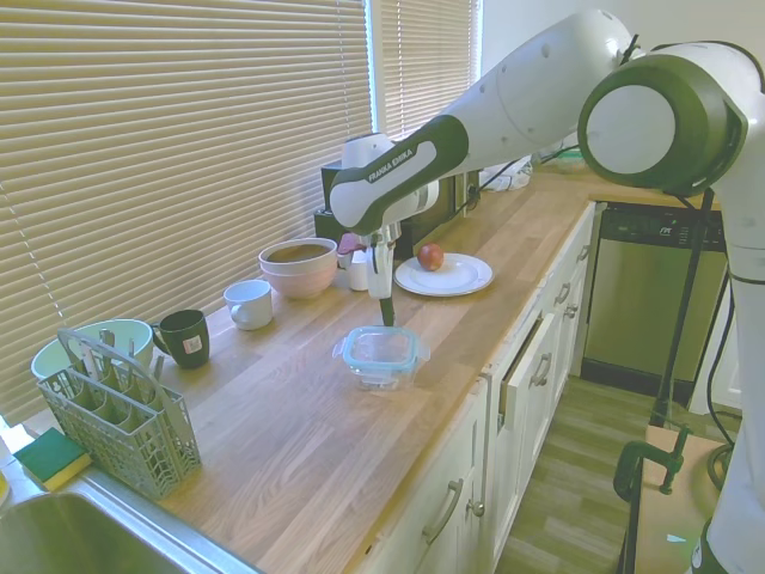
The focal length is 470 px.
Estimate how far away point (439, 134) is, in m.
0.539
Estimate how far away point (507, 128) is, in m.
0.513
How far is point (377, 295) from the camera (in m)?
0.787
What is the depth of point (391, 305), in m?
0.887
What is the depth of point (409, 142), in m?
0.568
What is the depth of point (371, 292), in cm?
78.3
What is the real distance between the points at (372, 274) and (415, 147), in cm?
26.0
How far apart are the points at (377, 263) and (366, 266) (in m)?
0.018
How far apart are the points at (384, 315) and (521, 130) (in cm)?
47.3
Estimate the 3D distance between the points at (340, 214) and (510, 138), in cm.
26.3
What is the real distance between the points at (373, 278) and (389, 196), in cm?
19.0
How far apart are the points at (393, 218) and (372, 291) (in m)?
0.143
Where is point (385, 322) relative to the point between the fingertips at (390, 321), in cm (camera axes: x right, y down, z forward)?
-0.9, 0.2, -0.8
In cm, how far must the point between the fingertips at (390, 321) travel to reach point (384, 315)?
2.4
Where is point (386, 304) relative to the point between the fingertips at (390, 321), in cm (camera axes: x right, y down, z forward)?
-0.7, -3.4, -3.2
